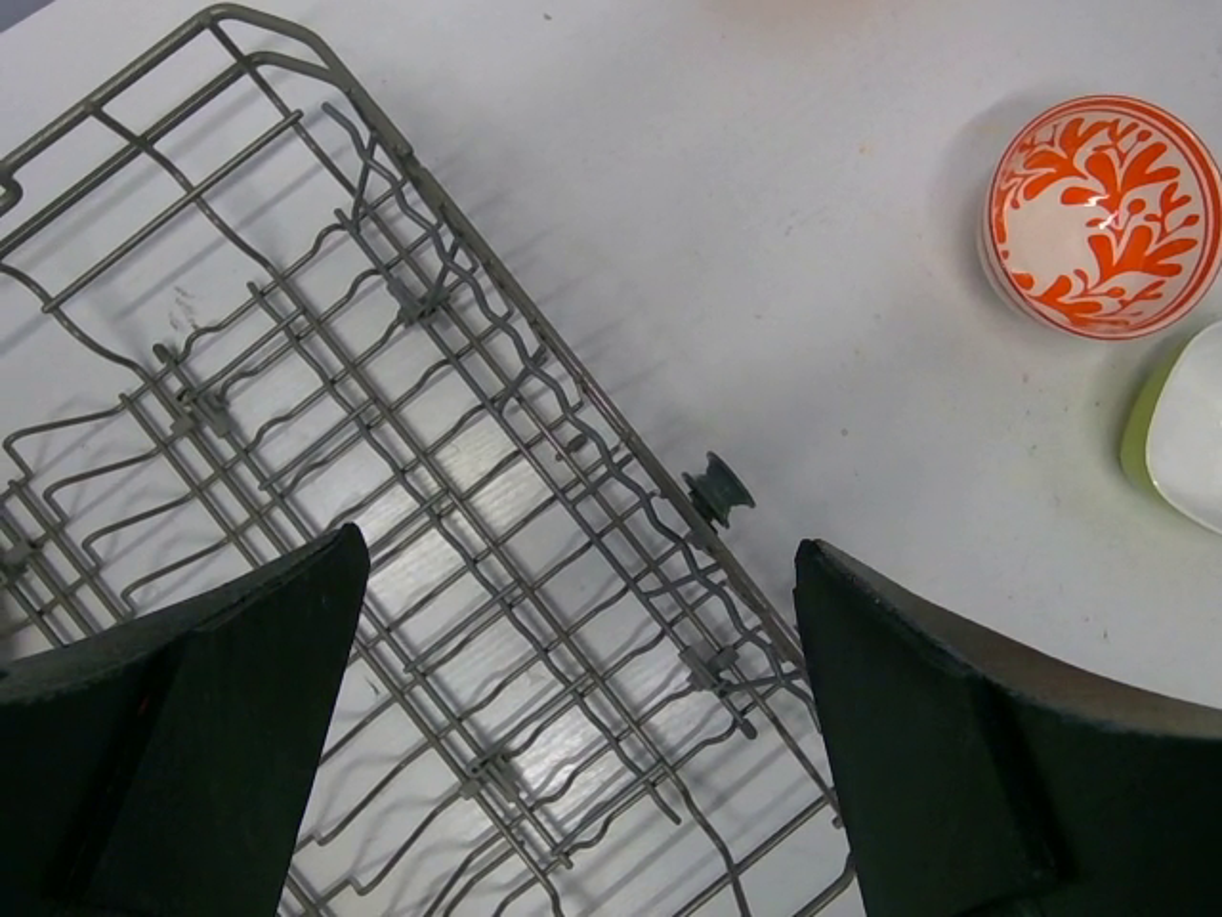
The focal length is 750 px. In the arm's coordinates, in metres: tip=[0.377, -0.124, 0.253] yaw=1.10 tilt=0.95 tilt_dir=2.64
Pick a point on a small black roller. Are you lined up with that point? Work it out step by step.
Small black roller: pixel (720, 491)
Spot straight below the gripper: (581, 529)
Error right in the image ≈ 0.055 m
Error up in the image ≈ 0.018 m
Image right, in the arm's axes = (cos(yaw), sin(yaw)) = (cos(1.10), sin(1.10)) = (0.454, 0.891)
Image up, in the arm's axes = (-sin(yaw), cos(yaw)) = (-0.891, 0.454)
Move = error right * image right + error up * image up = 0.055 * (0.454, 0.891) + 0.018 * (-0.891, 0.454) = (0.009, 0.057) m
Goal = tip + move = (0.377, -0.124) + (0.009, 0.057) = (0.386, -0.067) m
Length of the move = sqrt(0.009^2 + 0.057^2) = 0.058 m
Lined up (within 0.02 m)? 0.058 >= 0.02, so no
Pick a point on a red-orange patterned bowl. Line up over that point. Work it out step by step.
Red-orange patterned bowl: pixel (1102, 214)
Spot straight below the gripper: (581, 529)
Error right in the image ≈ 0.268 m
Error up in the image ≈ 0.165 m
Image right, in the arm's axes = (cos(yaw), sin(yaw)) = (cos(1.10), sin(1.10)) = (0.454, 0.891)
Image up, in the arm's axes = (-sin(yaw), cos(yaw)) = (-0.891, 0.454)
Move = error right * image right + error up * image up = 0.268 * (0.454, 0.891) + 0.165 * (-0.891, 0.454) = (-0.025, 0.314) m
Goal = tip + move = (0.377, -0.124) + (-0.025, 0.314) = (0.352, 0.190) m
Length of the move = sqrt((-0.025)^2 + 0.314^2) = 0.315 m
Already lined up (within 0.02 m)? 0.315 >= 0.02, so no
